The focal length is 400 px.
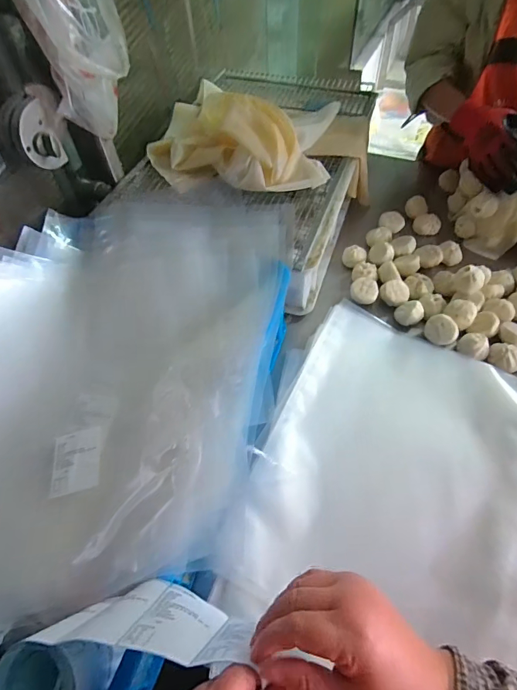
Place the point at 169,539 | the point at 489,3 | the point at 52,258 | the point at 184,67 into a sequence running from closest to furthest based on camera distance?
the point at 169,539
the point at 52,258
the point at 489,3
the point at 184,67

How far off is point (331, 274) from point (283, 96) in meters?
0.529

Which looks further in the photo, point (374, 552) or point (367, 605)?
point (374, 552)

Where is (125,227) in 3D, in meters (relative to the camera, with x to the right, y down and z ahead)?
(-0.220, -0.195, 0.658)

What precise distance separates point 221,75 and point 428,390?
975 mm

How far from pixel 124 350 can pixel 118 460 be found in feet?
0.544

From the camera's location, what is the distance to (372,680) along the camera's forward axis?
0.240 metres

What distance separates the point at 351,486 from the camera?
54.0cm

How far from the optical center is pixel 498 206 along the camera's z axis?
74.6cm

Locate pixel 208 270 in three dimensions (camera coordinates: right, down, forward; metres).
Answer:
(-0.078, -0.117, 0.627)

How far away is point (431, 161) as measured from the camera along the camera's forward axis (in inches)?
38.70

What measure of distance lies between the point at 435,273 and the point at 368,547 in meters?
0.529

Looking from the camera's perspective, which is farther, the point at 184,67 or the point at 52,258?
the point at 184,67

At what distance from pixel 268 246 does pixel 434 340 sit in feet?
1.043

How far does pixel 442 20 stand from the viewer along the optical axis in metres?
0.777

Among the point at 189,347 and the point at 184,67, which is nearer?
the point at 189,347

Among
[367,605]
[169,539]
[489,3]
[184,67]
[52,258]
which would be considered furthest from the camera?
[184,67]

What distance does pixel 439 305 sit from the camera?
2.268ft

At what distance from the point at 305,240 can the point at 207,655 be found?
21.89 inches

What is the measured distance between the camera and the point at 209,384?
1.662 ft

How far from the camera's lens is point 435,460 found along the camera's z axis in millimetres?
551

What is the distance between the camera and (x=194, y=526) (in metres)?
0.389

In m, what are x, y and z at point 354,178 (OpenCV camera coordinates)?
(0.200, -0.347, 0.827)
